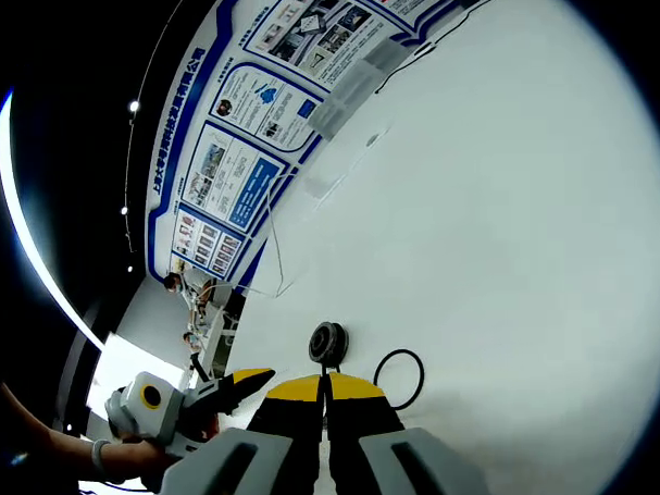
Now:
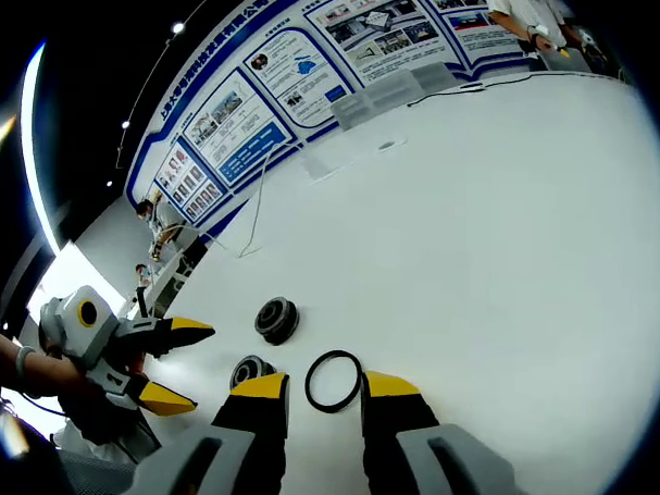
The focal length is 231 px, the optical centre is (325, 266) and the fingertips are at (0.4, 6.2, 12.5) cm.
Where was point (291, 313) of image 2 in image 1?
[339, 333]
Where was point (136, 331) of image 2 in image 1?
[202, 396]
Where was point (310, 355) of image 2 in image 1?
[372, 364]
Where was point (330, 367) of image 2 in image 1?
[391, 370]
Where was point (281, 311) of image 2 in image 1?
[329, 335]
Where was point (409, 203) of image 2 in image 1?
[411, 188]
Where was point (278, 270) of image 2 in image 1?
[318, 296]
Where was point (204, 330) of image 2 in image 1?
[265, 374]
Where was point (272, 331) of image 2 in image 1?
[326, 355]
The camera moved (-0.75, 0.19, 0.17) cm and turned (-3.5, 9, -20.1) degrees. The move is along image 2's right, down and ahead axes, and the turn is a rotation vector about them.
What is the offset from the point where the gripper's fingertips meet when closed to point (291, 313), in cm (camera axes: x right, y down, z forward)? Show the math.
In image 1: (339, 333)
Lens distortion: small
Corrected for the turn = (339, 333) rotated by (3.5, -9, 20.1) degrees = (282, 313)
Parallax in x = 282 - 291 = -9 px, too small to triangulate
Depth by eye ≈ 20.1 cm
Right of the camera = (x - centre x) × depth / focal length = (291 - 325) × 20.1 / 231 = -3.0 cm
Down from the camera = (y - centre y) × depth / focal length = (313 - 266) × 20.1 / 231 = 4.1 cm
Offset = (right, down, depth) - fingertips = (-3.0, 4.1, 20.1) - (0.4, 6.2, 12.5) = (-3.4, -2.1, 7.6) cm
Between the fingers? no
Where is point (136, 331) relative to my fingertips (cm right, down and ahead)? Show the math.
In image 1: (202, 396)
Lens distortion: too large to triangulate
Depth by eye ≈ 17.6 cm
Right of the camera ≈ -19.9 cm
Down from the camera ≈ 6.9 cm
Offset = (right, down, depth) - fingertips = (-19.9, 6.9, 17.6) - (0.4, 6.2, 12.5) = (-20.3, 0.7, 5.1) cm
Between the fingers? no
